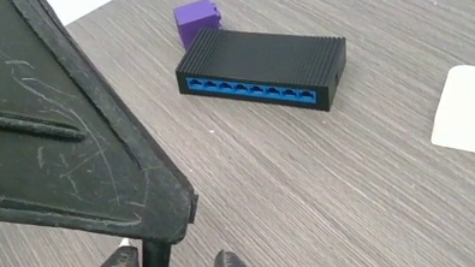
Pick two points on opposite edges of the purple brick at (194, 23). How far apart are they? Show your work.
Real span ≈ 4.2 cm
Opposite edges: (178, 29), (220, 15)
Span in the image = √((220 − 178)² + (29 − 15)²) = 44 px
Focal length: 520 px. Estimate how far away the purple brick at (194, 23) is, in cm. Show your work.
Distance from the camera = focal length × real span / span in the image = 520 × 4.2 / 44 = 49.6 cm
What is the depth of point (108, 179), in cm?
13.3
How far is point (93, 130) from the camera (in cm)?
13.1
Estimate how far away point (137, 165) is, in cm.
13.3
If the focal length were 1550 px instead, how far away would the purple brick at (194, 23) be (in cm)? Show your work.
Distance from the camera = focal length × real span / span in the image = 1550 × 4.2 / 44 = 148.0 cm
